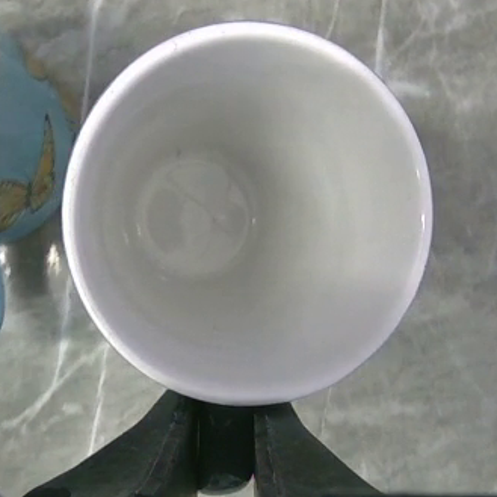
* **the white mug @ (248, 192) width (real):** 0.064 m
